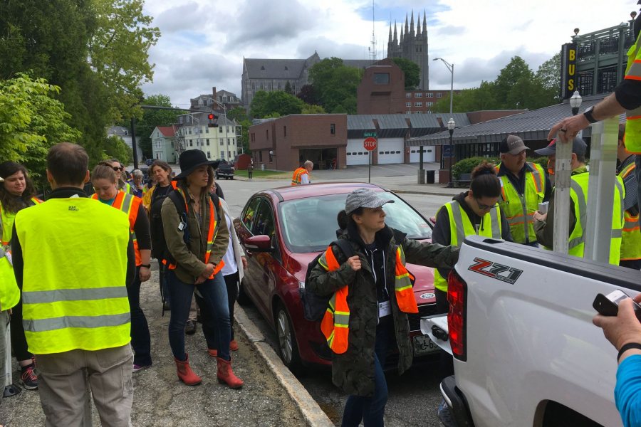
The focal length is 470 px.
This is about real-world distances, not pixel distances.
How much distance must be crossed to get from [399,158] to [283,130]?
52.7 feet

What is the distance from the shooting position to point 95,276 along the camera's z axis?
8.33 ft

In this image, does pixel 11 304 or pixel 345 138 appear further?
pixel 345 138

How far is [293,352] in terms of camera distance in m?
4.20

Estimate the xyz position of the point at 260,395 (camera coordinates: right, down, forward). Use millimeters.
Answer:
(-485, 1467, 3797)

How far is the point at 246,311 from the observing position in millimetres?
6289

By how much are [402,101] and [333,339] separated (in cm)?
8049

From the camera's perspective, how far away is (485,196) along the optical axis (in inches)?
131

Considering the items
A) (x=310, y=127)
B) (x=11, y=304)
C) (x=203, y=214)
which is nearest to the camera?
(x=11, y=304)

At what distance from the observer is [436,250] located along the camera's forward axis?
311 centimetres

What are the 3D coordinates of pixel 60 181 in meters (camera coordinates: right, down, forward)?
(-1.39, -0.17, 2.52)

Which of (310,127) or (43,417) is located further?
(310,127)

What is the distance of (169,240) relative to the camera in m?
3.72

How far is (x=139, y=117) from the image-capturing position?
2975 centimetres

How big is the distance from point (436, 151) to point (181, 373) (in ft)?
209

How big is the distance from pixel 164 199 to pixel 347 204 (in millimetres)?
1777

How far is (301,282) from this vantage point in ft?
13.5

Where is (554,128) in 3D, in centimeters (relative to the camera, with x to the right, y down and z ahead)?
(123, -45, 248)

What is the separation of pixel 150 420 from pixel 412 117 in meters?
62.7

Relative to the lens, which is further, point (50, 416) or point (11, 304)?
point (11, 304)

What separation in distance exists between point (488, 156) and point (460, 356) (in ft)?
108

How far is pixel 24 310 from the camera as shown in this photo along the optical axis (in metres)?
2.47

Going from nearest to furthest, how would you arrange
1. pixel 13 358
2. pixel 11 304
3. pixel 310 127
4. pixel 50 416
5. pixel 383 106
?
1. pixel 50 416
2. pixel 11 304
3. pixel 13 358
4. pixel 310 127
5. pixel 383 106
